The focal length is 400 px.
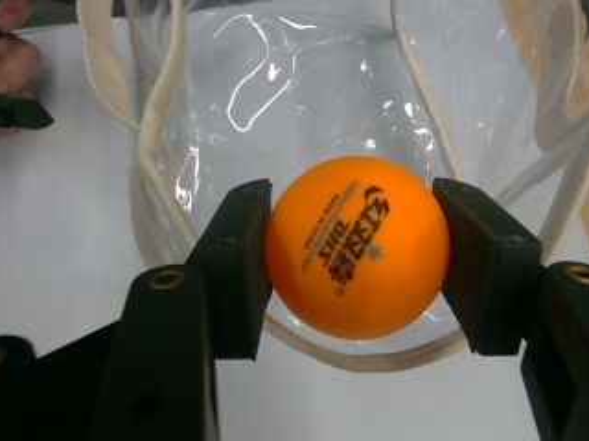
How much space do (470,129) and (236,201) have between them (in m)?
0.300

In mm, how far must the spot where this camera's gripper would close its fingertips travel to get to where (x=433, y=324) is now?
221

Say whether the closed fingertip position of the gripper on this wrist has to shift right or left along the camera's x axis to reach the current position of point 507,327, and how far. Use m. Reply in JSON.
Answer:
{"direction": "right", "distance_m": 0.026}

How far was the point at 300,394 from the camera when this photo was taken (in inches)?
11.50

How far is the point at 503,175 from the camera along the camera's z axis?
326 mm

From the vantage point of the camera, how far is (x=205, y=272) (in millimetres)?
79

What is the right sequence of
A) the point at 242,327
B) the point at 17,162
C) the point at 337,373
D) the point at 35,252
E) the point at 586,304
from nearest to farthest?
the point at 586,304 < the point at 242,327 < the point at 337,373 < the point at 35,252 < the point at 17,162

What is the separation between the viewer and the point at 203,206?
1.096 feet

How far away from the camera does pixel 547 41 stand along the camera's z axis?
0.357 m

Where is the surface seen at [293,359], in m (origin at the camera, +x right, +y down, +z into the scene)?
(0.000, 0.104, 0.299)

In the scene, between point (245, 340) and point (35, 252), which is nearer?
point (245, 340)

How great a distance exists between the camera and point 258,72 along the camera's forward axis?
363 mm

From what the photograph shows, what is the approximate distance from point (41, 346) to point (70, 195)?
0.388 feet

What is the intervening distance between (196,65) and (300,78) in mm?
97

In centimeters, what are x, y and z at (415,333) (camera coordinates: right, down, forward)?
(9.2, 8.6, 29.8)

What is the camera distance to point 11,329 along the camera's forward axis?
1.032 ft

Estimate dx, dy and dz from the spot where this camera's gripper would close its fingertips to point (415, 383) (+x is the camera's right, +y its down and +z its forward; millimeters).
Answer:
(72, 114, 178)

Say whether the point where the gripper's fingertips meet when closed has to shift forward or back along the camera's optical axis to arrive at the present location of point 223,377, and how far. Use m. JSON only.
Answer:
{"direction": "forward", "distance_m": 0.186}

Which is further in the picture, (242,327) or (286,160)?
(286,160)

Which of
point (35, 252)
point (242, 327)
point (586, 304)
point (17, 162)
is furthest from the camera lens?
point (17, 162)

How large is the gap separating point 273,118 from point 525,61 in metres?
0.239

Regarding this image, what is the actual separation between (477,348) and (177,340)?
6.0 centimetres

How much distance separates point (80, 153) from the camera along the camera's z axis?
350 millimetres

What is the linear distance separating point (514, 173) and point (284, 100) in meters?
0.208

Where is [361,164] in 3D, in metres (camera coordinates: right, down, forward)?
(0.016, -0.013, 0.093)

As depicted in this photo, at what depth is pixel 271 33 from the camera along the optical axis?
1.224ft

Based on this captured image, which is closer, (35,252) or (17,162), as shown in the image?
(35,252)
